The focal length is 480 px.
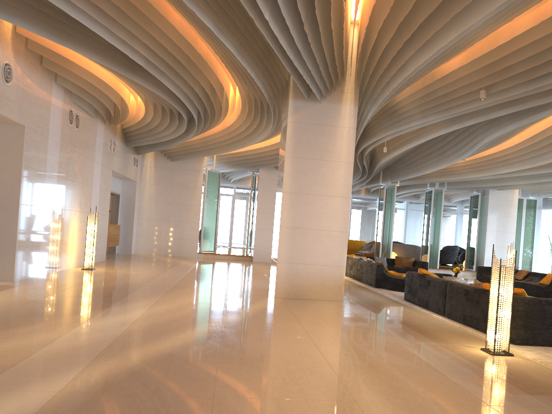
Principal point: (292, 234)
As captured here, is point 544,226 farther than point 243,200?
No

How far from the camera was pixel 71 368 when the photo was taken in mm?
3619

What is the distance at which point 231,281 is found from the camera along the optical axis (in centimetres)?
1054

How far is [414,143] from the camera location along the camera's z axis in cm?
1159

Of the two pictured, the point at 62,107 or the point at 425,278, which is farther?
the point at 62,107

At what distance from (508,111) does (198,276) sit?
7.22 metres

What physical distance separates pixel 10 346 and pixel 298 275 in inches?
201

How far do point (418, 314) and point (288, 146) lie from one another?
11.9 feet

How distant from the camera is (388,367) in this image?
431cm

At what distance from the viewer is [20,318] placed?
5.22 metres

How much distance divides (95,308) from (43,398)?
3.29 m

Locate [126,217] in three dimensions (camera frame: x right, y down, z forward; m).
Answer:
(-5.92, -0.61, 17.10)

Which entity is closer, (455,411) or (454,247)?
(455,411)

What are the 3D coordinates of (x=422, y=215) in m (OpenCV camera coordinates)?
(7.27, -1.08, 26.78)

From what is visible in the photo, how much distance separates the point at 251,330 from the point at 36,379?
2530 mm

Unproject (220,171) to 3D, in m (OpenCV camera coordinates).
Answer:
(-3.04, -2.64, 20.05)

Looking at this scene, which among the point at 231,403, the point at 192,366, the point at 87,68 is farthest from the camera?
the point at 87,68

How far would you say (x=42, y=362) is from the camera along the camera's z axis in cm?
371

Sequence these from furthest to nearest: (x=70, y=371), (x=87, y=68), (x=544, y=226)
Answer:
(x=544, y=226)
(x=87, y=68)
(x=70, y=371)

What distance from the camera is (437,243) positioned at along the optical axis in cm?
1931

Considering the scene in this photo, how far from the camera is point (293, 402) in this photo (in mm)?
3235

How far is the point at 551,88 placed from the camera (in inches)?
289

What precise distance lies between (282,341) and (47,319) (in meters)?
2.61
